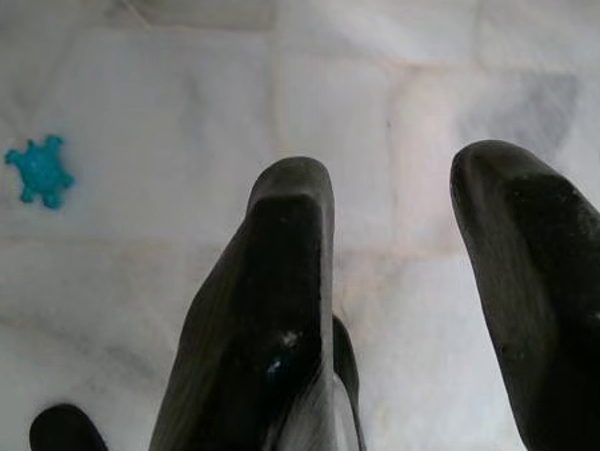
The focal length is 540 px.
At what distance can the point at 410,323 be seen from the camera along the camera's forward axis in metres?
0.646

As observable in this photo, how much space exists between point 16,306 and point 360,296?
0.412m

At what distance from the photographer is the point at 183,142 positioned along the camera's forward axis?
27.36 inches

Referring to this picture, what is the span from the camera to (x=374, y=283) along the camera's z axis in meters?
0.655

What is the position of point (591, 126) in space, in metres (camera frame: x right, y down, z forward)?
(0.388, -0.132, 0.680)

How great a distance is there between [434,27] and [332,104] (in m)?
0.182

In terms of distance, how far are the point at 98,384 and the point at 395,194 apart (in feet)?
1.380

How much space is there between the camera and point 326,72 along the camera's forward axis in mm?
702

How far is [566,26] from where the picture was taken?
0.717 m

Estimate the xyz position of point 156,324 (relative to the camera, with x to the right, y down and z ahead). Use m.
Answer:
(-0.170, 0.118, 0.661)

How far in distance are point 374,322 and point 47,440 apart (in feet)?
1.290

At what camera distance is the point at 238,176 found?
2.241 ft

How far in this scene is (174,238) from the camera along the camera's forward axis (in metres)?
0.674

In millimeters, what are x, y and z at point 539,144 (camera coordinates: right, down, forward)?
(312, -104, 673)

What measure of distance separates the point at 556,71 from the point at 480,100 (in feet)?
0.400

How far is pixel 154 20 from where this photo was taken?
0.753 m

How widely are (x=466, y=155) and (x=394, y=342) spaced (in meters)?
0.553

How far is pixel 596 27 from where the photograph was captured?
72.0 cm
